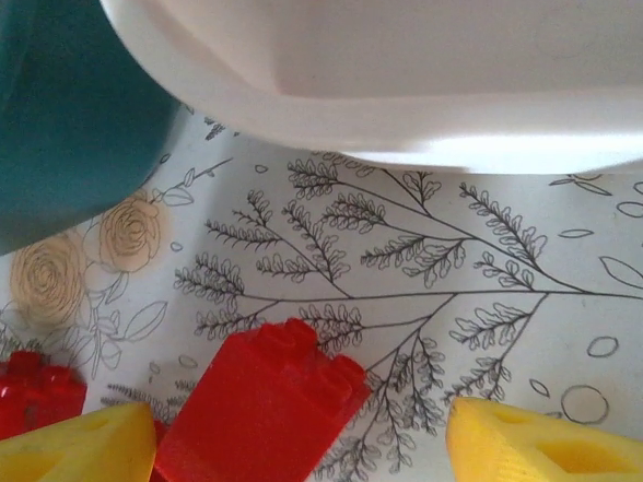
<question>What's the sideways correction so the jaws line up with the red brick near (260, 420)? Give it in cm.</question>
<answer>0.9 centimetres to the left to line up with the red brick near (260, 420).</answer>
